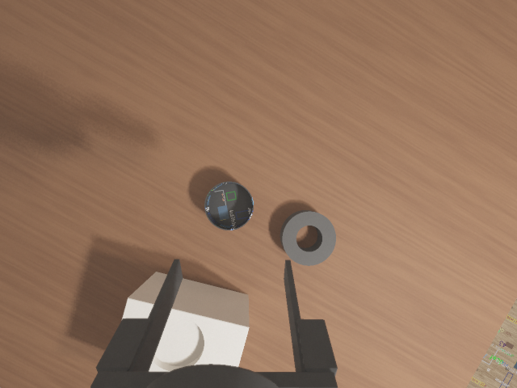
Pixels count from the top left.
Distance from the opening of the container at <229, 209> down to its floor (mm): 22 millimetres
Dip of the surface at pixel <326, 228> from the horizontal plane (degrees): 0 degrees
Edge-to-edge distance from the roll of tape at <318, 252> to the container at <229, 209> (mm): 43 millimetres
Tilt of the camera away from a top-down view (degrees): 3 degrees
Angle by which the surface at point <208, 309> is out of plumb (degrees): 0 degrees
